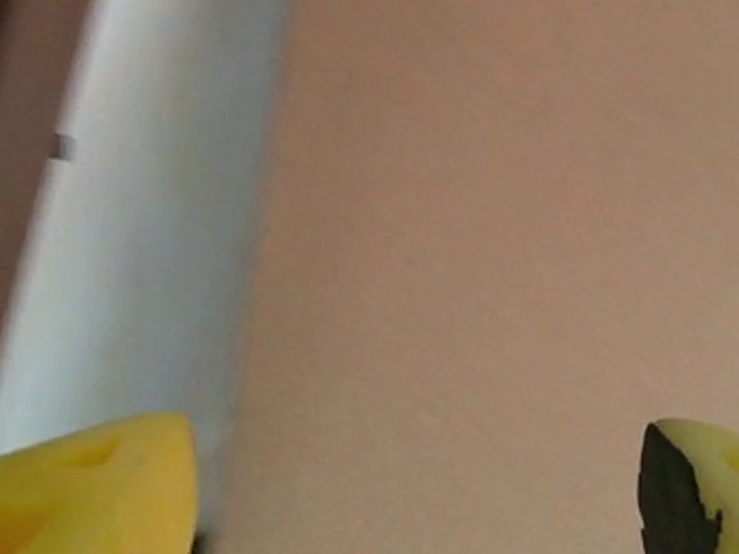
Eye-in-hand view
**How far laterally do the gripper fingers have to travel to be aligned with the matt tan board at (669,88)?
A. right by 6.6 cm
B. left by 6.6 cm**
A. right by 6.6 cm

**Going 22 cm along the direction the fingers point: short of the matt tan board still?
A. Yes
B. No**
B. No

